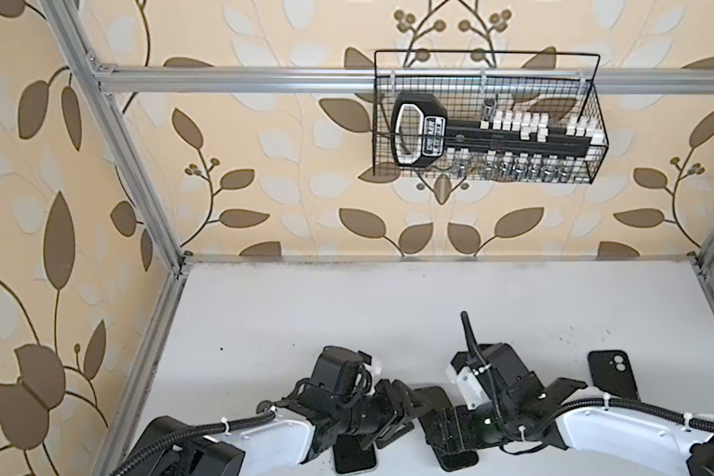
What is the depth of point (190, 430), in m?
0.517
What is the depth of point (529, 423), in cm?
67.0
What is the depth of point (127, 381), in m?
1.094
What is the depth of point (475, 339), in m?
0.787
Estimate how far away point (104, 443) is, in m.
1.008
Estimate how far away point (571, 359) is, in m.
1.066
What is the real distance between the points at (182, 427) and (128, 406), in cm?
63.5
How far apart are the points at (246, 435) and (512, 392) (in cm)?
33.8
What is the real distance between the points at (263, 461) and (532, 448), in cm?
35.1
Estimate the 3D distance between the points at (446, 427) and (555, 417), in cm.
22.4
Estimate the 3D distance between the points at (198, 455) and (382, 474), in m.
0.451
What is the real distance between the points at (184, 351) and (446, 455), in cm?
57.5
